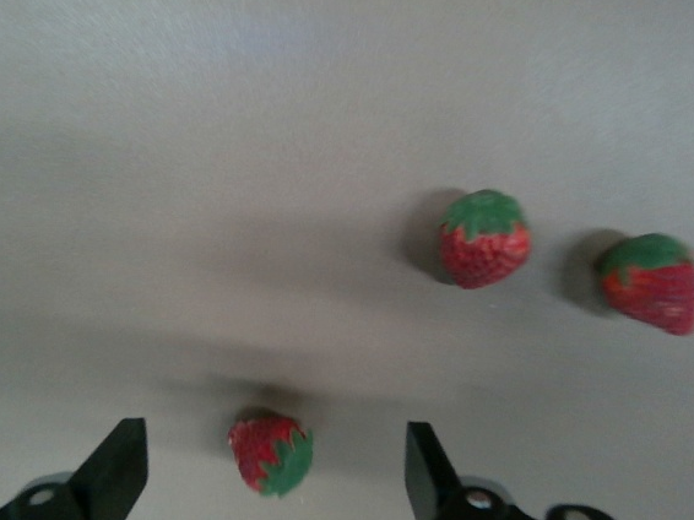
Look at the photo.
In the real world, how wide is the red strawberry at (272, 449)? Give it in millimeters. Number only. 32
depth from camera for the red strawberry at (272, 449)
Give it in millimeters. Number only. 188
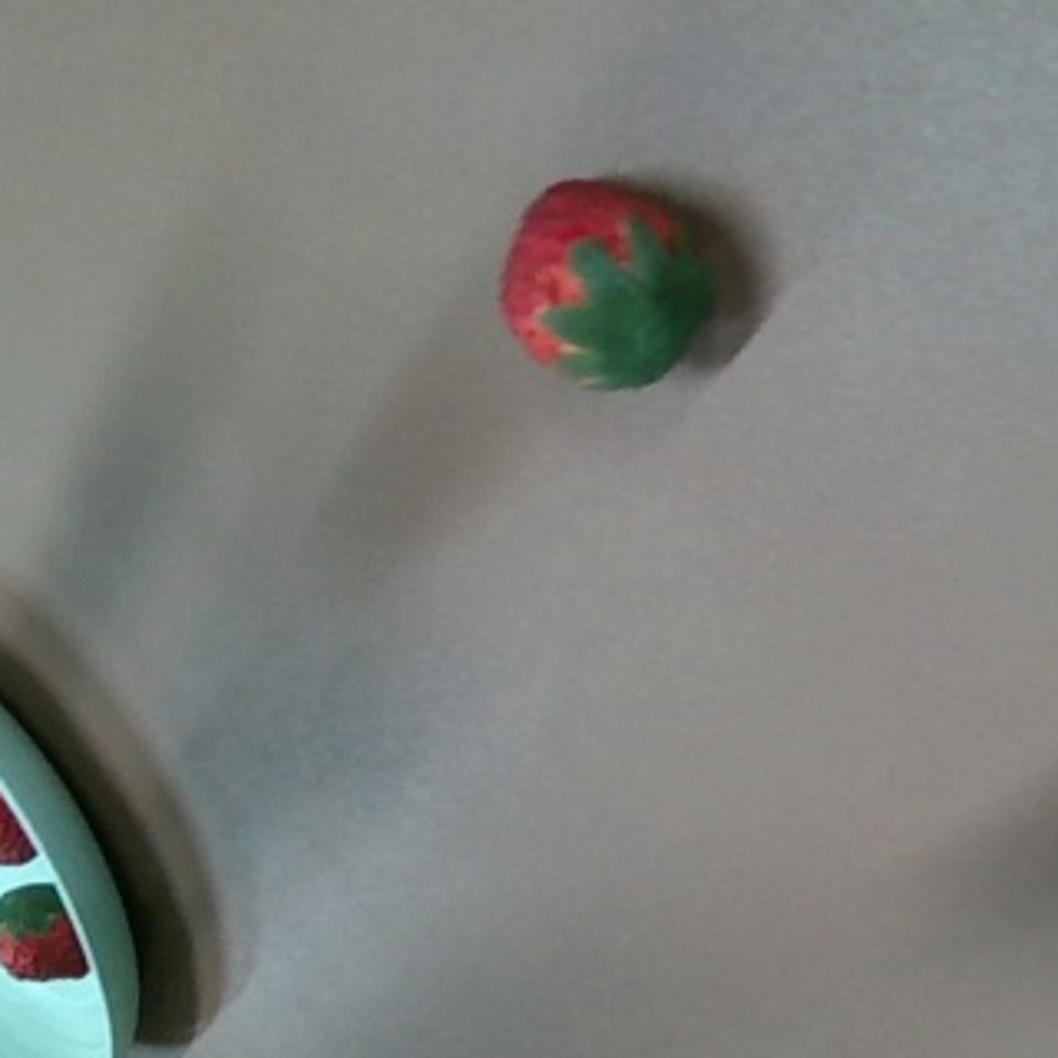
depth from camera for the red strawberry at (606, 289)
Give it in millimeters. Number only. 195
